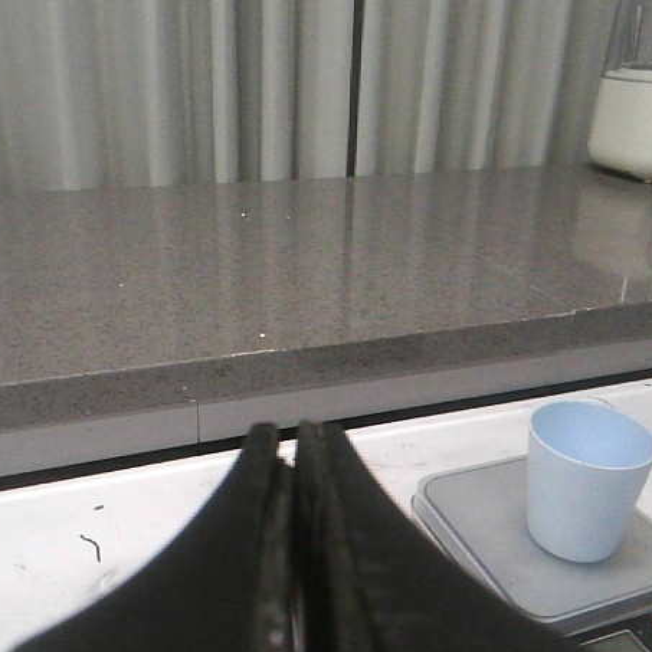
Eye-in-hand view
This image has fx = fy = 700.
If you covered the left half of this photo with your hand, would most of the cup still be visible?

yes

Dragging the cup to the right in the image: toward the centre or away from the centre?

away from the centre

